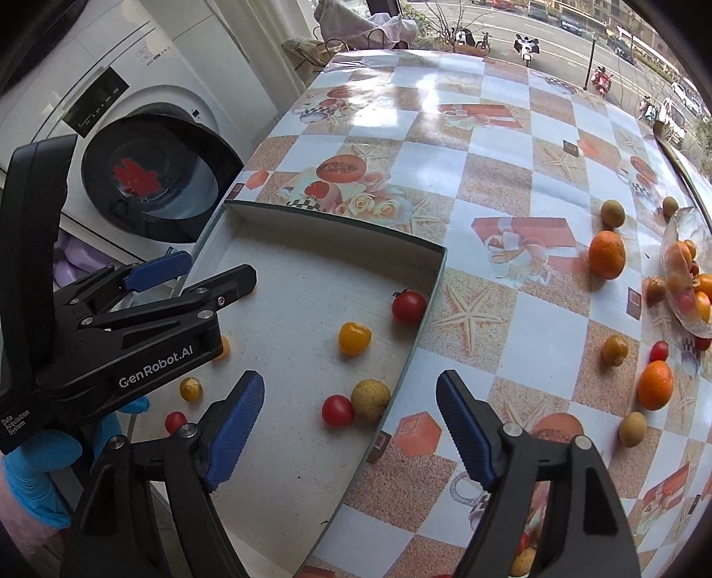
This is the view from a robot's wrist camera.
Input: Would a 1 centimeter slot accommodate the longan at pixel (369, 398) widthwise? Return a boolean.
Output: false
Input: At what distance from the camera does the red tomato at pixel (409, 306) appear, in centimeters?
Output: roughly 16.8 centimeters
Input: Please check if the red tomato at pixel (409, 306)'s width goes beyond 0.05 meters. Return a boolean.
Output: false
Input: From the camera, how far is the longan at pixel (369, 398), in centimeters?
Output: roughly 15.3 centimeters
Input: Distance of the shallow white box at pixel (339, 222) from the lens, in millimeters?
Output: roughly 192 millimeters
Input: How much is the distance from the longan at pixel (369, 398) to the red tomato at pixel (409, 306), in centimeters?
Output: roughly 6.1 centimeters
